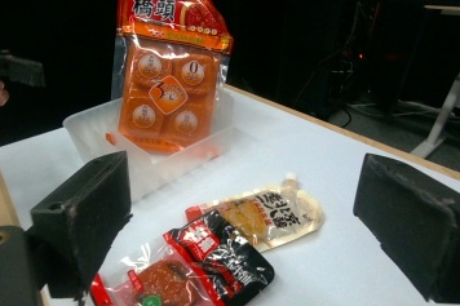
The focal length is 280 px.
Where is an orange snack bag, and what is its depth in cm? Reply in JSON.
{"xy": [173, 31], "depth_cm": 44.5}
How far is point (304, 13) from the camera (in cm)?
141.8
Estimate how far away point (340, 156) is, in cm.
45.6
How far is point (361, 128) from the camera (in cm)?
171.8
